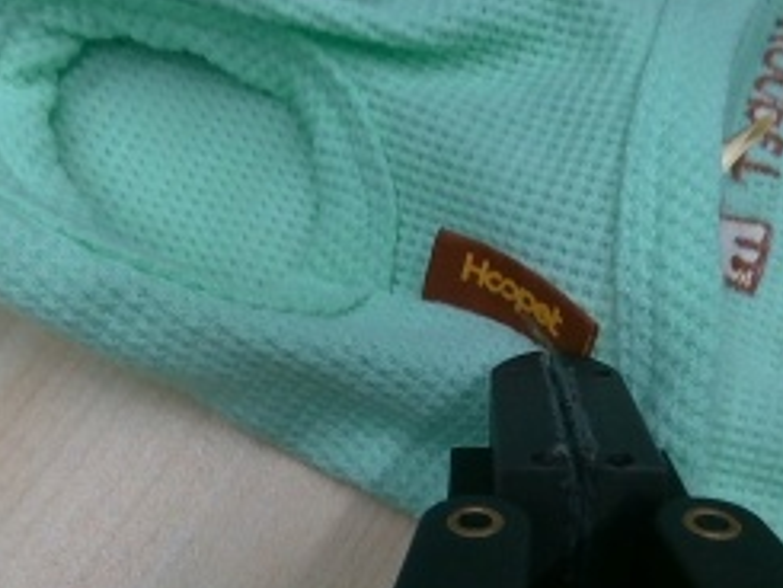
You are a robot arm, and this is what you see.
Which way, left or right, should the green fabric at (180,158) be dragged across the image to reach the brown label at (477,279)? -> right
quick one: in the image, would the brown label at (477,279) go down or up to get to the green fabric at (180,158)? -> up
